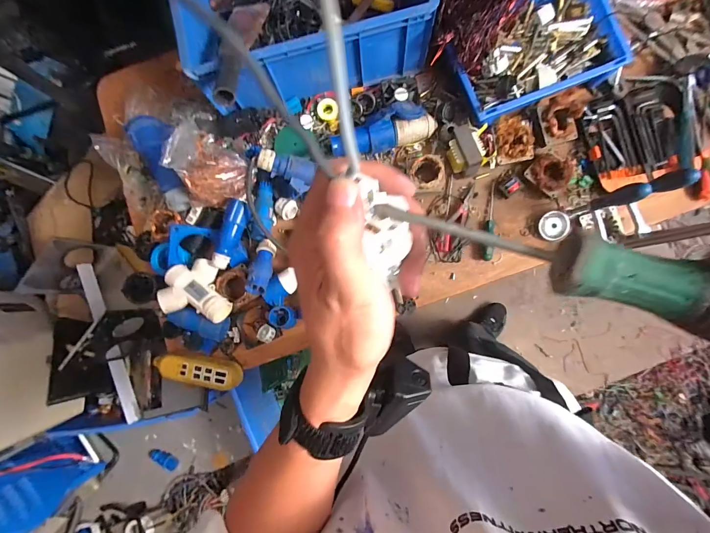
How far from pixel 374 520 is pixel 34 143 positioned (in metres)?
1.694

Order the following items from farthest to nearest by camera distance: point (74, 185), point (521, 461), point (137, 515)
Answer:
point (137, 515) → point (74, 185) → point (521, 461)

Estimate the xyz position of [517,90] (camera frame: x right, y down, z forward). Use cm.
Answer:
(33.0, -35.8, 67.0)

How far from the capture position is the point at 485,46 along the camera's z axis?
659mm

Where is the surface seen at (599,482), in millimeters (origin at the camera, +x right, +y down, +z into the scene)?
(183, 161, 246)

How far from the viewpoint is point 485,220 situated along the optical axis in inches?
28.68

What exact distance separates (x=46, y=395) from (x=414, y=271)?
4.187 ft

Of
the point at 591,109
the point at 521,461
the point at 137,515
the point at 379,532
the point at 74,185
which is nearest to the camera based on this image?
the point at 379,532

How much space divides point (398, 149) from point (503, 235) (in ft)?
0.995

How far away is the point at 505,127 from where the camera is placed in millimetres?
693

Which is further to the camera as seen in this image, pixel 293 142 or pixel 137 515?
pixel 137 515

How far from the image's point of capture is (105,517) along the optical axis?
4.595ft

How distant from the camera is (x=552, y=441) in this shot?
0.980 ft

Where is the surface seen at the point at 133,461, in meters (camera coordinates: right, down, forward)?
(-0.963, 0.850, 1.433)

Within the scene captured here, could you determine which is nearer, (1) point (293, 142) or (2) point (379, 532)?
(2) point (379, 532)

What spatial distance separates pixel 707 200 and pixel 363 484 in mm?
905

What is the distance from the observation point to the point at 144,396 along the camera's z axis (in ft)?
3.429

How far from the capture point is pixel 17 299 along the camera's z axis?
42.99 inches

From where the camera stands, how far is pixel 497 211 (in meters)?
0.728

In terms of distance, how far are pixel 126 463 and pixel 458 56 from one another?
1.910 m

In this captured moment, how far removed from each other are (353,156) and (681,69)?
969 millimetres

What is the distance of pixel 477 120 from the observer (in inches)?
26.71

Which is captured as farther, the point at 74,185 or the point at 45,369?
the point at 74,185
